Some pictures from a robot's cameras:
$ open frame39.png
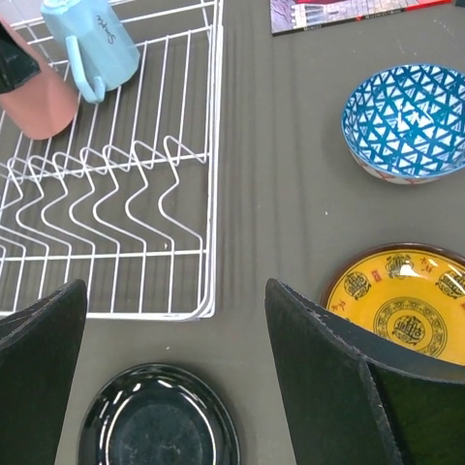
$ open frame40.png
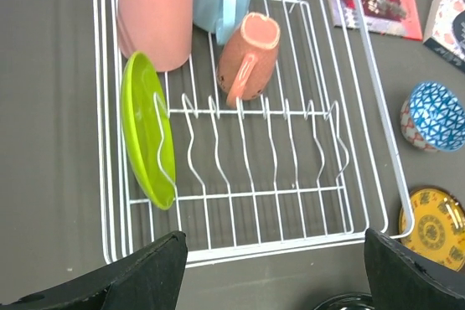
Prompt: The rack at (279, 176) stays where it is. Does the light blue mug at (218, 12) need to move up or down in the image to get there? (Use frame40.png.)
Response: down

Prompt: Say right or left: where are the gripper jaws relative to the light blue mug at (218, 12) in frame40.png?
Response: right

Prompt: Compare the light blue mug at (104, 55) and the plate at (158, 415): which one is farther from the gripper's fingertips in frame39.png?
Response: the light blue mug

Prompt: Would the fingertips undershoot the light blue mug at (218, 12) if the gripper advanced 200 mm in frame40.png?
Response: yes

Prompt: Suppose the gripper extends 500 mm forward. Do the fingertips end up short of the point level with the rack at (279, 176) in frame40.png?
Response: no

